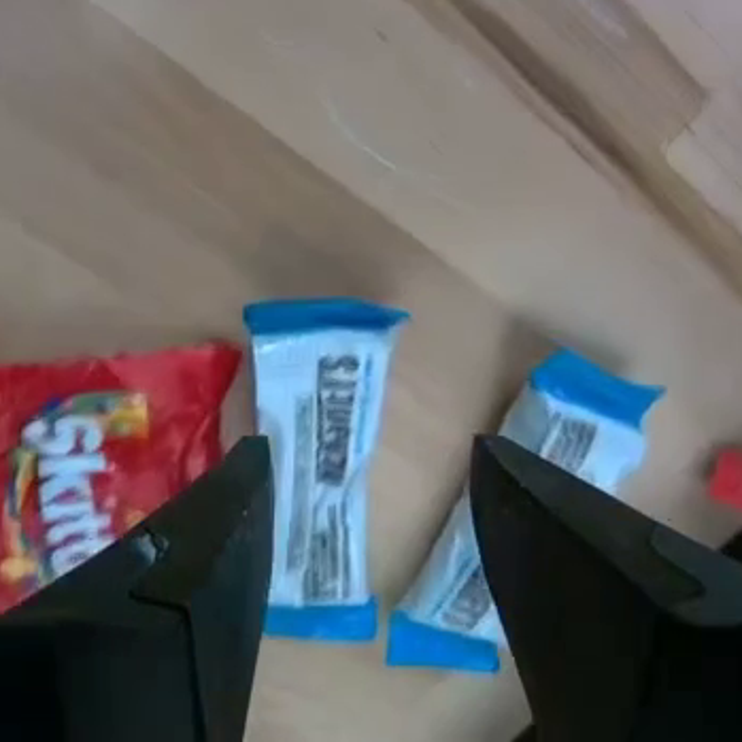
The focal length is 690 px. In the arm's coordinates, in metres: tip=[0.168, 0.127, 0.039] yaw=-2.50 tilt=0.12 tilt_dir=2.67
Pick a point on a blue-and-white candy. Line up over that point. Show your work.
Blue-and-white candy: pixel (319, 470)
Where the gripper would land: (366, 360)
Gap right in the picture: about -0.011 m
Gap up in the picture: about -0.026 m
Picture right, in the arm's axes = (cos(yaw), sin(yaw)) = (cos(-2.50), sin(-2.50)) = (-0.801, -0.598)
Picture up, in the arm's axes = (-sin(yaw), cos(yaw)) = (0.598, -0.801)
Move = gap right * picture right + gap up * picture up = -0.011 * (-0.801, -0.598) + (-0.026) * (0.598, -0.801) = (-0.007, 0.027) m
Target = tip + move = (0.168, 0.127) + (-0.007, 0.027) = (0.161, 0.154) m
Length of the move = sqrt((-0.007)^2 + 0.027^2) = 0.028 m
Lined up before the move (within 0.02 m)? 0.028 >= 0.02, so no
